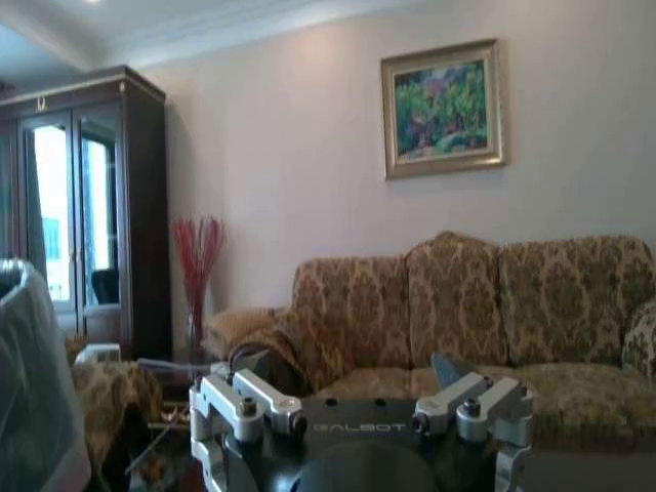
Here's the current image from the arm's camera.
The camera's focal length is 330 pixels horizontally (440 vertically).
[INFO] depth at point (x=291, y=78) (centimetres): 263
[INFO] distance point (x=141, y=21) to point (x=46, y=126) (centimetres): 99
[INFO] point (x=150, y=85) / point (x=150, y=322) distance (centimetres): 142
